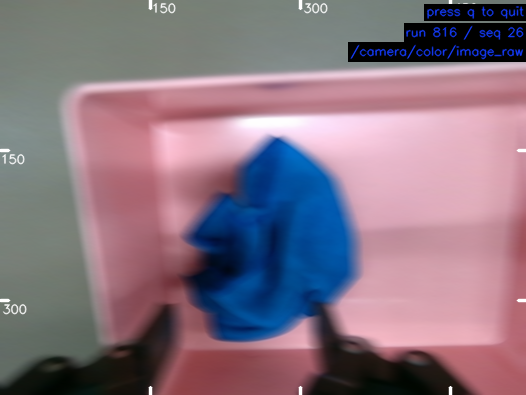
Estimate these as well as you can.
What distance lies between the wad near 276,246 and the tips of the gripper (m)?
Roughly 0.094 m

